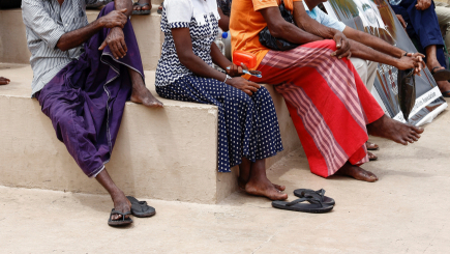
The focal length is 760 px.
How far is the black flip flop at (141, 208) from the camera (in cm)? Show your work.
Edges: (127, 198), (154, 208)
Physical span ~ 15.4 cm
Apparent span = sqrt((154 - 127)**2 + (208 - 198)**2) = 29 px
Depth = focal length * physical span / apparent span = 760 * 15.4 / 29 = 403.6 cm
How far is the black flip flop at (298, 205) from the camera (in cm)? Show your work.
Edges: (272, 201), (332, 208)
Physical span ~ 32.4 cm
Apparent span = sqrt((332 - 272)**2 + (208 - 201)**2) = 60 px
Depth = focal length * physical span / apparent span = 760 * 32.4 / 60 = 410.4 cm
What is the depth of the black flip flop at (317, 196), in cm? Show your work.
Edges: (293, 191), (334, 200)
Physical span ~ 23.2 cm
Apparent span = sqrt((334 - 293)**2 + (200 - 191)**2) = 42 px
Depth = focal length * physical span / apparent span = 760 * 23.2 / 42 = 419.8 cm
